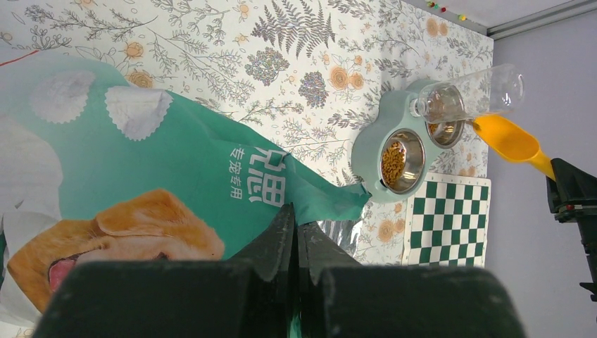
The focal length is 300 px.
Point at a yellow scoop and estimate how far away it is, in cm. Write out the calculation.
Pixel: (504, 136)
Edges: (507, 161), (526, 132)
Apparent size = sqrt((526 - 507)**2 + (161 - 132)**2) = 35 px
Real size ~ 6.5 cm
Depth = focal length * real size / apparent size = 300 * 6.5 / 35 = 55.7 cm
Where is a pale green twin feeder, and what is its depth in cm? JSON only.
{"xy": [442, 103], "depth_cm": 50.9}
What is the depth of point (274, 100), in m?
0.475
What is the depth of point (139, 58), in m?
0.377
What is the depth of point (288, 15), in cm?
48.0
